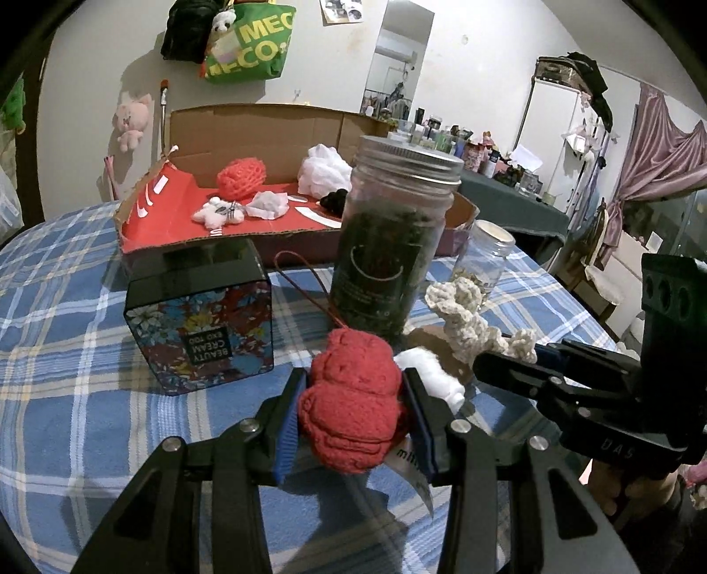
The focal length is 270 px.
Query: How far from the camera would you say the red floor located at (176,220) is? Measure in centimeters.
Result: 23.7 centimeters.
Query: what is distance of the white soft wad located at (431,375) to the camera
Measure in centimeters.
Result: 14.3 centimeters.
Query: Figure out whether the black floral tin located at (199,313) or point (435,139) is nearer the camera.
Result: The black floral tin located at (199,313).
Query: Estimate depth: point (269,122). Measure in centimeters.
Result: 33.7 centimeters.
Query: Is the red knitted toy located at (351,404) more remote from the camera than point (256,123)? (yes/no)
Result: No.
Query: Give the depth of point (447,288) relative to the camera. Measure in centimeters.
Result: 16.0 centimeters.
